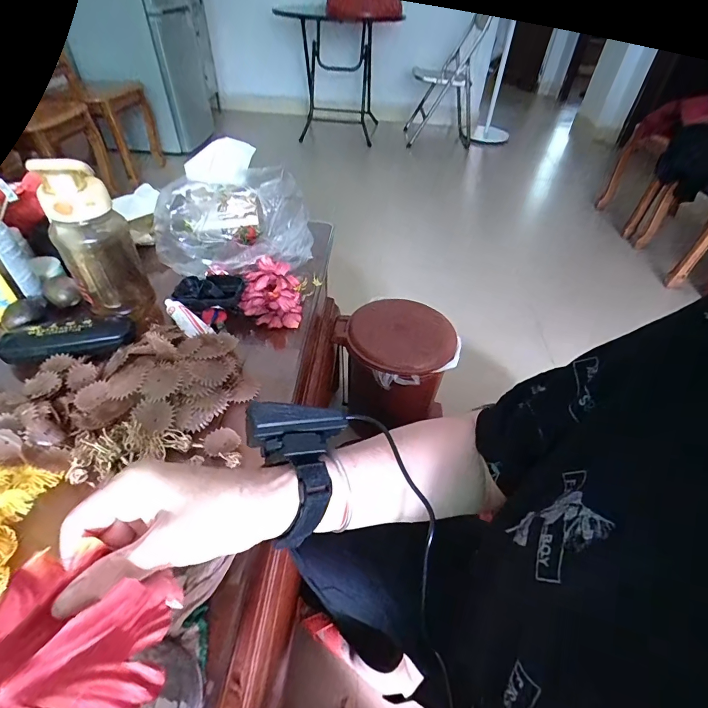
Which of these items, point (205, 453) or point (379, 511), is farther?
point (205, 453)

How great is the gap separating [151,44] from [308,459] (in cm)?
284.2

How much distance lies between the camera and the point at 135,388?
432mm

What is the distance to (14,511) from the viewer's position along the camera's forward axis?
35.8 cm

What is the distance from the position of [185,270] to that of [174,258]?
0.081 feet

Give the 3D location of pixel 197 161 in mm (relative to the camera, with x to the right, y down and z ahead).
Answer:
(-281, -346, 698)

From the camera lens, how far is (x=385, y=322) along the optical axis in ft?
3.09

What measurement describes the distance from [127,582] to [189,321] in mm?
414

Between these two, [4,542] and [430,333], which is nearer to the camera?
[4,542]

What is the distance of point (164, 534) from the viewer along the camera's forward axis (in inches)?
8.51

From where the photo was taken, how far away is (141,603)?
19.8 centimetres

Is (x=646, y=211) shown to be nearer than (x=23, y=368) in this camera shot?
No

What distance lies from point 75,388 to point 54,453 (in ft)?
0.30

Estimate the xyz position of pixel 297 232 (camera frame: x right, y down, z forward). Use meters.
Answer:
(-0.099, -0.214, 0.684)

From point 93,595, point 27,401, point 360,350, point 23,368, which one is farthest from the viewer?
point 360,350

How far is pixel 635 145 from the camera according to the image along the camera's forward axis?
5.248ft

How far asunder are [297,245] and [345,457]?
0.50 m

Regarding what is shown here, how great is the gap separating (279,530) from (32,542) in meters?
0.32

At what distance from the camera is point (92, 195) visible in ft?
1.55

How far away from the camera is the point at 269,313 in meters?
0.58

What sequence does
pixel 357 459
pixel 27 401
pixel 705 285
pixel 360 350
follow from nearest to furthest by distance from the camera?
pixel 357 459, pixel 27 401, pixel 360 350, pixel 705 285

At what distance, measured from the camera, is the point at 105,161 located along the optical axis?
6.825 ft

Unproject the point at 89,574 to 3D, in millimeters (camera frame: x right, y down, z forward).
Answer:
(-143, 119, 210)
